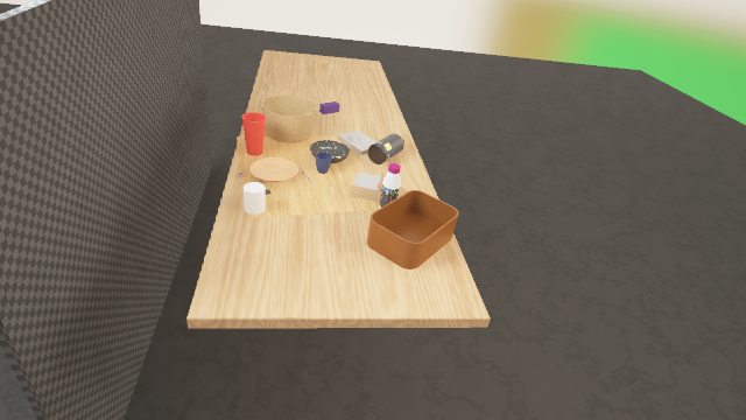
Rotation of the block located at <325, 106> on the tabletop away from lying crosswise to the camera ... 39 deg
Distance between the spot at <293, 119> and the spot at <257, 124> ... 5 inches
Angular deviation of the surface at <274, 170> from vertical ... 89 deg
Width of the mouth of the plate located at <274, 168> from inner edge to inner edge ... 5 inches
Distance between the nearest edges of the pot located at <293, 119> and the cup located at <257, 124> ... 2 inches
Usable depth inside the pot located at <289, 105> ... 4 inches
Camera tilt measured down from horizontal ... 34 deg
